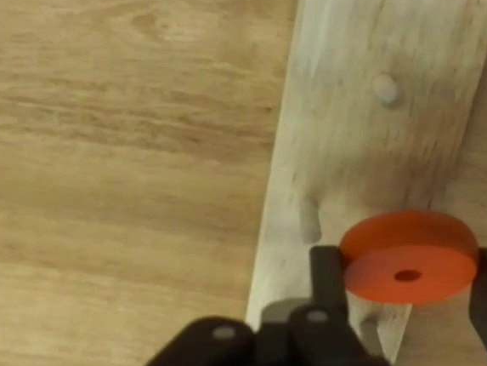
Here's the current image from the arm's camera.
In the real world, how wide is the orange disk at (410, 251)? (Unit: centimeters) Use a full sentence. Edge to edge, the orange disk at (410, 251) spans 3.4 cm.
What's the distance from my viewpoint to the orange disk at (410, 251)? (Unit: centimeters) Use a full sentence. The orange disk at (410, 251) is at a depth of 15.6 cm.
